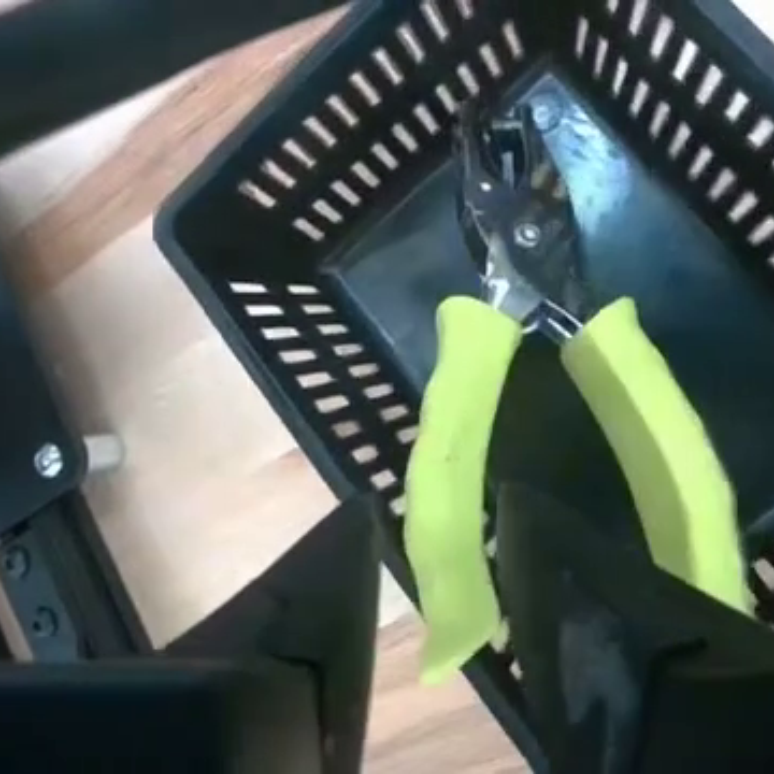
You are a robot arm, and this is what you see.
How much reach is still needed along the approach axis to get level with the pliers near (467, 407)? 30 mm
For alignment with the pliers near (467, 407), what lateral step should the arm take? right: 7 mm
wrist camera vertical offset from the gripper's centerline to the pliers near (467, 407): up: 7 mm
